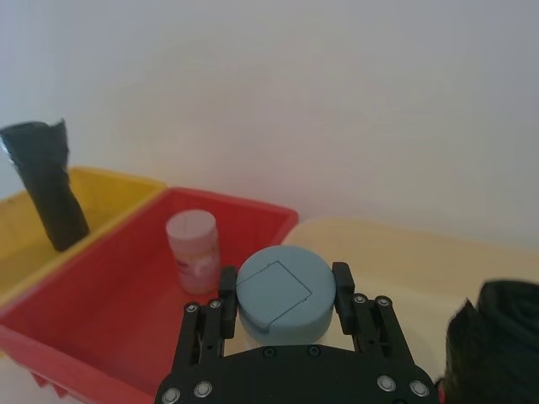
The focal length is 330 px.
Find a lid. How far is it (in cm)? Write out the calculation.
Pixel: (282, 295)
Edges: (238, 296), (335, 292)
Apparent span = sqrt((335 - 238)^2 + (296 - 292)^2) = 97 px
True span ≈ 4.6 cm
Depth = focal length * true span / apparent span = 330 * 4.6 / 97 = 15.6 cm
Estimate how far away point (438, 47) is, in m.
0.300
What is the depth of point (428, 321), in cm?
33.4
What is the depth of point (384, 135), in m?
0.360
